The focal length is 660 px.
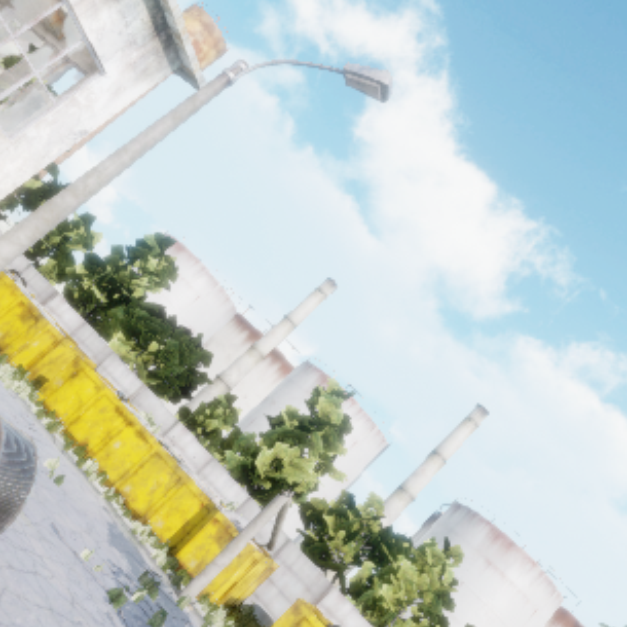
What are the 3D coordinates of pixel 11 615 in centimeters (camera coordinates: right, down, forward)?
(-482, 485, 1053)

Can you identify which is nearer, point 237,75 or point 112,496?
point 237,75

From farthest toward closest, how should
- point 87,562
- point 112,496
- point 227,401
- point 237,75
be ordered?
point 227,401 → point 112,496 → point 87,562 → point 237,75

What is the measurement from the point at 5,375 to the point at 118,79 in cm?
1474

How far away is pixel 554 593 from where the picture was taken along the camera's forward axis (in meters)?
57.4

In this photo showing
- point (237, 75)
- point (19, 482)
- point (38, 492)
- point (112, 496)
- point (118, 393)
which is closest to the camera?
point (19, 482)

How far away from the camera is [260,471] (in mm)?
33343

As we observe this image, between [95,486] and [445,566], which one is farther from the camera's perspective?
[445,566]

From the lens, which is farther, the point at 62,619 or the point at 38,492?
the point at 38,492

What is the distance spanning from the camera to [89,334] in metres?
38.1

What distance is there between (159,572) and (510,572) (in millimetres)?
43410

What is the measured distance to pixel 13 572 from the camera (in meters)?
12.0

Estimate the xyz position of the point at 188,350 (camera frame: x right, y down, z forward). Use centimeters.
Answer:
(-806, 246, 4260)

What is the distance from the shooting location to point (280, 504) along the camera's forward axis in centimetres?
2230

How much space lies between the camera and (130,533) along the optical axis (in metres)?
23.2

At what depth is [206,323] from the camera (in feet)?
255

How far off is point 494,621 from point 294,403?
87.8 ft

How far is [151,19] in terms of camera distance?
597 inches

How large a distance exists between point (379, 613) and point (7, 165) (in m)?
26.8

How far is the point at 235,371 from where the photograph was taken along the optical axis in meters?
68.0

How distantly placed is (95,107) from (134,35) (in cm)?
186

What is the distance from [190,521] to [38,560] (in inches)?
474

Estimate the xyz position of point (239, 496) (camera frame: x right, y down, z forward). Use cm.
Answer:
(-367, 917, 3269)
